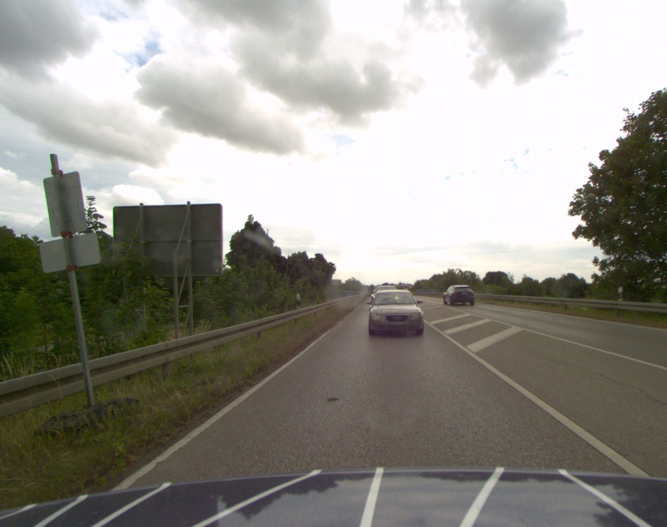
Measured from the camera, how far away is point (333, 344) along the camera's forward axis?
1029 centimetres

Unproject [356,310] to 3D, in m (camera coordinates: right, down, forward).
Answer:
(1.67, 3.36, 25.44)

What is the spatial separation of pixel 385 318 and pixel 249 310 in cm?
787

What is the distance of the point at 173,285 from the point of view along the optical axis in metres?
7.32

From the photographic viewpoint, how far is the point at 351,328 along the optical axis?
1442 centimetres

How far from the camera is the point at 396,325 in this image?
1048 cm

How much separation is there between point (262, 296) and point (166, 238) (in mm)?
9957

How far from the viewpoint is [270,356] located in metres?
7.98

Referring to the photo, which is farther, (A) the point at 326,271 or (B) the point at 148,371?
(A) the point at 326,271

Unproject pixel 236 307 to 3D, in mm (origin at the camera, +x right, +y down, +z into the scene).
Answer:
(-3285, 1516, 12589)

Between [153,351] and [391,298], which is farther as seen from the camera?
[391,298]

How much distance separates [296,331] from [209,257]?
16.4ft

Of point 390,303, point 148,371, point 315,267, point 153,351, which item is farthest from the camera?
point 315,267

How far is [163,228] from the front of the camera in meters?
8.00

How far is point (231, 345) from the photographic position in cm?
764

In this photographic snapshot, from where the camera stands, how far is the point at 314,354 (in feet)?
29.0

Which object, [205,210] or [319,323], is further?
[319,323]

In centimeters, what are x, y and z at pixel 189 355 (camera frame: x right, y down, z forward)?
(-240, 155, 623)

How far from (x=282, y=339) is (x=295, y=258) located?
40615 millimetres

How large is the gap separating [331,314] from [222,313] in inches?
291

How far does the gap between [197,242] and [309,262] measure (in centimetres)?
4315

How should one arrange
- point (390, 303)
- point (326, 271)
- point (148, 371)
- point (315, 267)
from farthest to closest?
point (326, 271) > point (315, 267) > point (390, 303) > point (148, 371)

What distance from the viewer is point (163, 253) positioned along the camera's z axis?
798 cm
